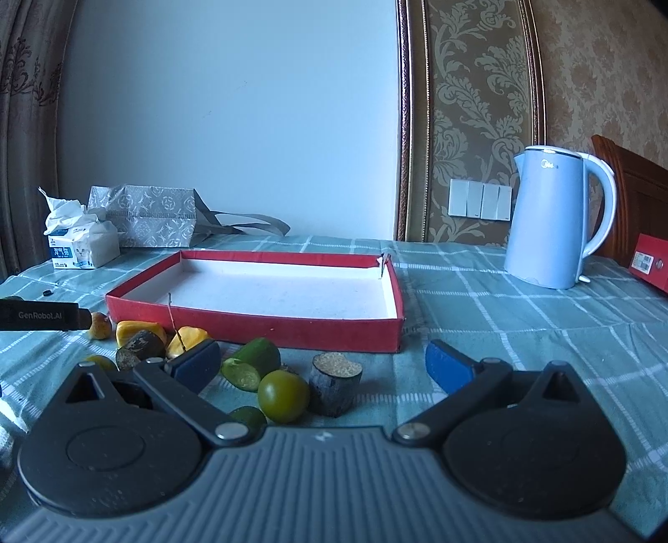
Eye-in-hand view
Q1. Is it the spot at pixel (x=186, y=41) or the spot at pixel (x=410, y=370) that's farther from the camera?
A1. spot at pixel (x=186, y=41)

Q2. Is the spot at pixel (x=471, y=435) less than 4 cm from the camera? True or false?
A2. false

Q3. Checking: how far is the spot at pixel (x=320, y=456) from my camera right now (centimeters)? A rough figure will do.
A3. 5

